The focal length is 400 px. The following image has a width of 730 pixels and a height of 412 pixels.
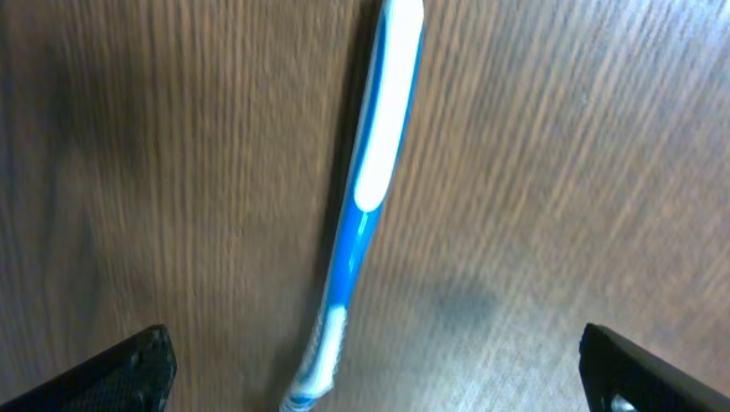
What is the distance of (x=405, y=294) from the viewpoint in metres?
0.120

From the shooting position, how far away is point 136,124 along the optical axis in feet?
0.328

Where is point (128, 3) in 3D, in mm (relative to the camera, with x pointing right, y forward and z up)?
(-52, 88, 45)

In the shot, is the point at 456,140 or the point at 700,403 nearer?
the point at 700,403

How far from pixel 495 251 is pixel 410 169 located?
3.5 centimetres

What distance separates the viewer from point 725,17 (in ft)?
0.279

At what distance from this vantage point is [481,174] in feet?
0.336

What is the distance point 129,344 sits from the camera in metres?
0.084

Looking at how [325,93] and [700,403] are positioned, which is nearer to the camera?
[700,403]

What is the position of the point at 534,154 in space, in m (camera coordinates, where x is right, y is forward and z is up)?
(0.042, 0.100, 0.013)

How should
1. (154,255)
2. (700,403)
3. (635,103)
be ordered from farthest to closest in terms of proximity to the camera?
(154,255) > (635,103) > (700,403)

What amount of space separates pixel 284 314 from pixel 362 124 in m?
0.068

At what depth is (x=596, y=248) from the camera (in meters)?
0.111

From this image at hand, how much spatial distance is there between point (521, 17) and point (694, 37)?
39 mm

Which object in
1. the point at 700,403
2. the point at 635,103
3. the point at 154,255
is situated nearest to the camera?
the point at 700,403

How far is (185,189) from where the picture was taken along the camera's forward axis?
0.107 metres

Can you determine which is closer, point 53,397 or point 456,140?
point 53,397

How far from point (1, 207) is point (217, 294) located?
63mm

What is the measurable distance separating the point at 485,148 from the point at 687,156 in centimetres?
5.1

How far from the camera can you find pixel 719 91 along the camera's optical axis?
0.091 m

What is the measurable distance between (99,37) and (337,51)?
5.5 centimetres

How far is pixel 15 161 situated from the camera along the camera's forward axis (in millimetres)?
105

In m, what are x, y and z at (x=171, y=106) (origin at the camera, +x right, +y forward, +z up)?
(-0.047, 0.098, 0.024)
